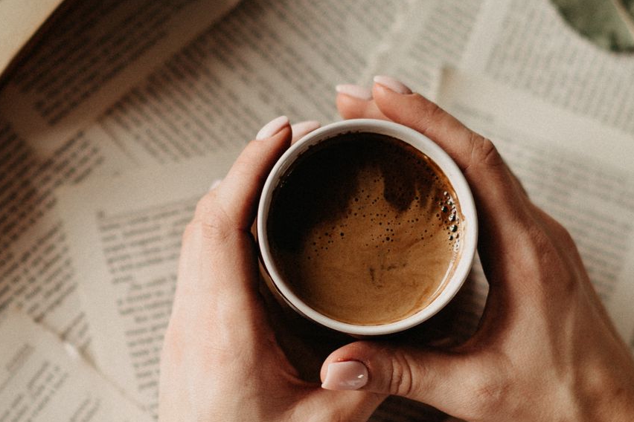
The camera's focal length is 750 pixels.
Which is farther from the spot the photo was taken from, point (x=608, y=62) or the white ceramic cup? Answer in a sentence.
That would be point (x=608, y=62).
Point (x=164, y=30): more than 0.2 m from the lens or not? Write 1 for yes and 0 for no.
1
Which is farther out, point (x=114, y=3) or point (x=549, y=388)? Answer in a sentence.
I think point (x=114, y=3).
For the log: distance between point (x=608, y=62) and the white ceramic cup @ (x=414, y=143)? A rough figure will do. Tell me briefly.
About 0.19 m, straight-line.
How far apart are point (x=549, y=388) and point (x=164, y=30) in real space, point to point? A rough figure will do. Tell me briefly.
Approximately 0.26 m.
